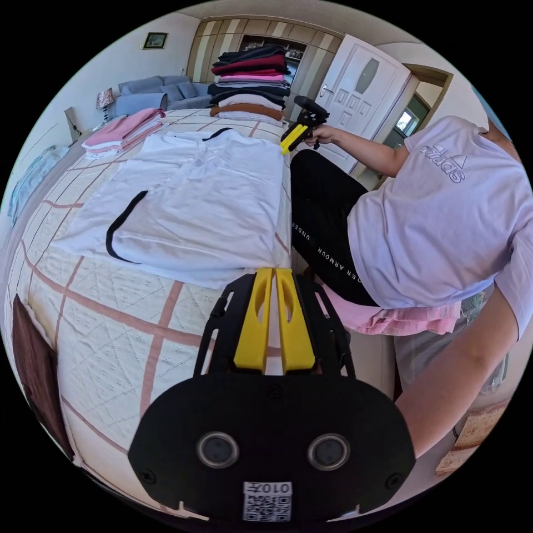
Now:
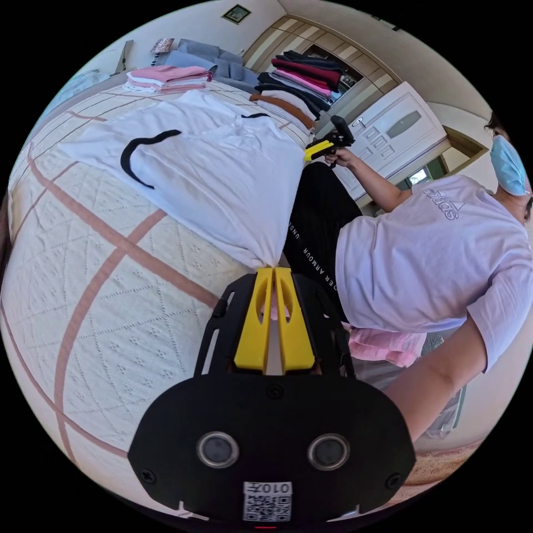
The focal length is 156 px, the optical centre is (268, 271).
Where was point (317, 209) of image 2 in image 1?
[318, 201]
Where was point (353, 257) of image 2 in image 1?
[368, 246]
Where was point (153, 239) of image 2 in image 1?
[179, 323]
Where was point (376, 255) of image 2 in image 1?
[390, 237]
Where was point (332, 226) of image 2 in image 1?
[338, 216]
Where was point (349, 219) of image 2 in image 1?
[352, 201]
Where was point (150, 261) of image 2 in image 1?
[185, 343]
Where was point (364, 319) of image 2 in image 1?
[394, 302]
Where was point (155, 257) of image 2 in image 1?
[187, 338]
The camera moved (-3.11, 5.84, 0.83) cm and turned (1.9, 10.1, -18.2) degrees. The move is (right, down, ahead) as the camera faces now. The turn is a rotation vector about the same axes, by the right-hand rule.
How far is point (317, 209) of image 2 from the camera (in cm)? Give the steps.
Same point in image 1: (318, 201)
Lens distortion: too large to triangulate
Depth by eye ≈ 56.8 cm
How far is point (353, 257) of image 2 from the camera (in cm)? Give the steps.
Same point in image 1: (368, 246)
Lens distortion: too large to triangulate
Depth by eye ≈ 39.5 cm
